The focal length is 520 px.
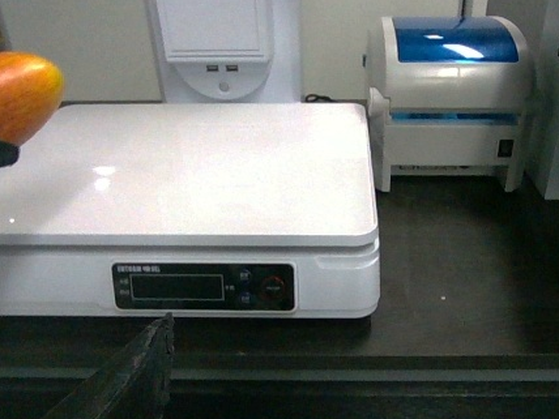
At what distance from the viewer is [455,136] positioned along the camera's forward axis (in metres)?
0.561

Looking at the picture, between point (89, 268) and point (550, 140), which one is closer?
point (89, 268)

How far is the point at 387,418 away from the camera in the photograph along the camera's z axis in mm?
407

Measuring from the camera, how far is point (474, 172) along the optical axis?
0.610 m

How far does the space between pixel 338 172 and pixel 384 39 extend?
0.199 meters

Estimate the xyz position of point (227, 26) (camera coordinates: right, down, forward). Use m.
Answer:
(-0.058, -0.212, 0.620)

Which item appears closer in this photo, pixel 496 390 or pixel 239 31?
pixel 496 390

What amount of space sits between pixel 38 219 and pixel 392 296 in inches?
11.15

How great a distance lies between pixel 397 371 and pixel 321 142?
0.234 m

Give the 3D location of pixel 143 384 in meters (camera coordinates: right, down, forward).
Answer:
(-0.022, 0.028, 0.086)

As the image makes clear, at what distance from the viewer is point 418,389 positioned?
393mm

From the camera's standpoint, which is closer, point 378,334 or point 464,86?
point 378,334

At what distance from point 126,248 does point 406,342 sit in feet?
0.714

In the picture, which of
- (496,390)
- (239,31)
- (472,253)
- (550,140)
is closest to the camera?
(496,390)

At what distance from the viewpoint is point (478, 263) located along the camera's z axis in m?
0.475

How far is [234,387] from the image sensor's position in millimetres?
403

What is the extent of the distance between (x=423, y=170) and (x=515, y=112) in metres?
0.120

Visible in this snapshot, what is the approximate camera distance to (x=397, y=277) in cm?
46.4

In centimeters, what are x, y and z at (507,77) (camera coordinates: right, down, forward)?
(23.7, -13.7, 52.6)

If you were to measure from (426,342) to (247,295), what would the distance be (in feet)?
0.457

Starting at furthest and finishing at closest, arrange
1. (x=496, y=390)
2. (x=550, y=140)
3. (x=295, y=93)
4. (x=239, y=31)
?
(x=295, y=93)
(x=239, y=31)
(x=550, y=140)
(x=496, y=390)

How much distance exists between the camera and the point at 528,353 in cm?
37.0

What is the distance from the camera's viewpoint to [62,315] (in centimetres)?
41.6
